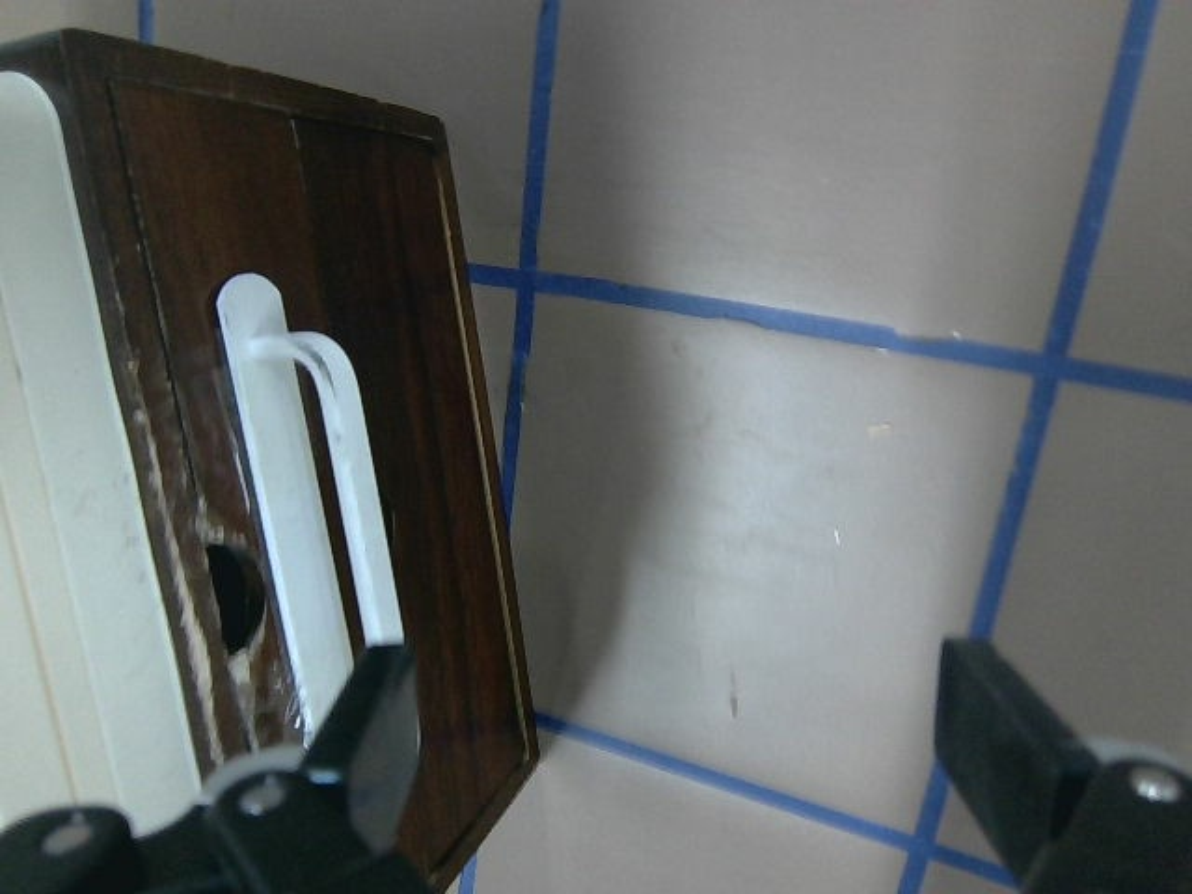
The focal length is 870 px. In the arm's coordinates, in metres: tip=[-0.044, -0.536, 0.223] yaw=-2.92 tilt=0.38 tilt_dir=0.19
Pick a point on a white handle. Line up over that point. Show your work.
White handle: pixel (263, 349)
Spot straight below the gripper: (861, 426)
Offset right in the picture ~ -0.168 m
Offset up in the picture ~ 0.046 m
Picture right, in the arm's axes = (cos(yaw), sin(yaw)) = (cos(-2.92), sin(-2.92)) = (-0.976, -0.220)
Picture up, in the arm's axes = (-sin(yaw), cos(yaw)) = (0.220, -0.976)
Move = offset right * picture right + offset up * picture up = -0.168 * (-0.976, -0.220) + 0.046 * (0.220, -0.976) = (0.174, -0.008) m
Target = tip + move = (-0.044, -0.536) + (0.174, -0.008) = (0.130, -0.544) m
Distance to move = sqrt(0.174**2 + (-0.008)**2) = 0.174 m
Lined up before moving (within 0.02 m)? 0.174 >= 0.02, so no
